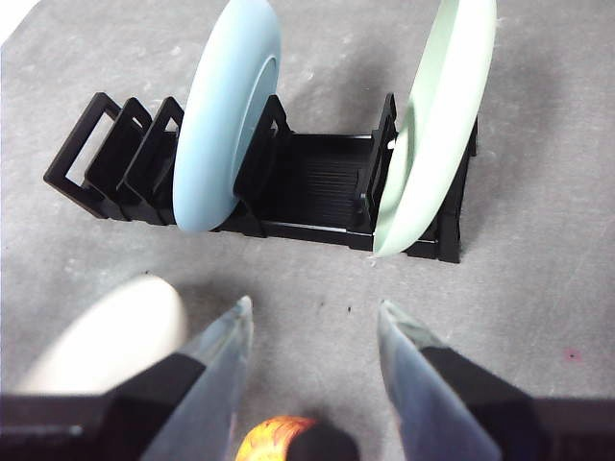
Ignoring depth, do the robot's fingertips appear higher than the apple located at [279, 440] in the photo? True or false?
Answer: True.
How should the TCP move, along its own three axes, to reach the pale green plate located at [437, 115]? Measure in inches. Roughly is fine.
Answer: You'd move 2 in right, 2 in up and 4 in forward.
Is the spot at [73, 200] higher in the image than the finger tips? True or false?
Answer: True.
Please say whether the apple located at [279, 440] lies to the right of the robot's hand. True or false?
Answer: false
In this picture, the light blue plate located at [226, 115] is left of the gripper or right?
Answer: From what I can see, left.
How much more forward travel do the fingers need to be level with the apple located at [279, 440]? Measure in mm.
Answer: 87 mm in the pointing direction.
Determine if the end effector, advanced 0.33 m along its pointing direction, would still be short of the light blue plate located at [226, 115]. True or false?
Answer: false
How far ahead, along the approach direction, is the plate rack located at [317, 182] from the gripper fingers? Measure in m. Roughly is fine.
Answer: Close to 0.30 m.
